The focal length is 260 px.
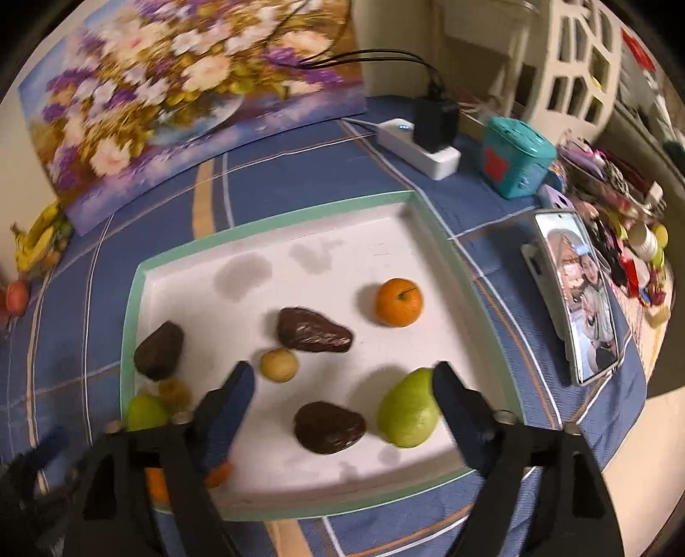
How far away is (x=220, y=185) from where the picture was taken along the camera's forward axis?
296 mm

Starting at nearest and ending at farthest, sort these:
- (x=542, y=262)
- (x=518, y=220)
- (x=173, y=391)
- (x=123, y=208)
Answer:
1. (x=173, y=391)
2. (x=542, y=262)
3. (x=518, y=220)
4. (x=123, y=208)

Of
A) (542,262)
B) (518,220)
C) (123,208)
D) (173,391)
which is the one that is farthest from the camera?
(123,208)

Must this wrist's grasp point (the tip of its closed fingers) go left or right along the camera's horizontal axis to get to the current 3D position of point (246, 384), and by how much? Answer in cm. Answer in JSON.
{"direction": "left", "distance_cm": 4.0}

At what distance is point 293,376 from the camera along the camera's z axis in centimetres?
17.3

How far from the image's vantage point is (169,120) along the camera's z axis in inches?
10.61

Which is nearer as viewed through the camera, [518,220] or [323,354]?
[323,354]

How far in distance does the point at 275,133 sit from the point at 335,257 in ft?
0.910

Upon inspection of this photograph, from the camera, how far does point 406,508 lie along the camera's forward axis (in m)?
0.131

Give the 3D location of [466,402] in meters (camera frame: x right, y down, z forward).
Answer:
(0.043, 0.037, 0.077)

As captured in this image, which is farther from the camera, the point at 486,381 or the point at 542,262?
the point at 542,262

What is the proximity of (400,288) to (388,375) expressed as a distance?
62 millimetres

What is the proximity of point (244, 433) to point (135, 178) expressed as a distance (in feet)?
1.390

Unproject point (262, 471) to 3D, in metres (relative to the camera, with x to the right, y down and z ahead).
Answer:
(-0.056, 0.126, 0.150)

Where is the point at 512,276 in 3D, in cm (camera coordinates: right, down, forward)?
(16.4, -1.7, 21.4)

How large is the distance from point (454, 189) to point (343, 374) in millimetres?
241

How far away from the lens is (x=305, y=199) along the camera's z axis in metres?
0.269

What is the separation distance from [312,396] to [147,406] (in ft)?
0.422

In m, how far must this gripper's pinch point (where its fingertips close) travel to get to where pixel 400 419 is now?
0.049

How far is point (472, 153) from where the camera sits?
314 mm

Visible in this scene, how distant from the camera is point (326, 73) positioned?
30.6 centimetres

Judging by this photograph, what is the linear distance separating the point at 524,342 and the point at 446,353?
7.6 centimetres

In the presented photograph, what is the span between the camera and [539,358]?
172 millimetres

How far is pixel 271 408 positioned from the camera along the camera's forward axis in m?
0.172

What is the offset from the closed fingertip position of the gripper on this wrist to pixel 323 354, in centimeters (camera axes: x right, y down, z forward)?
(-1.4, 0.8, 6.1)

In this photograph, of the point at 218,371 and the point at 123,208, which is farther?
the point at 123,208

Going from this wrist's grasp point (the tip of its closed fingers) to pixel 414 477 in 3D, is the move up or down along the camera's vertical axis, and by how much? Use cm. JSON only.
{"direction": "down", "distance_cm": 8.8}
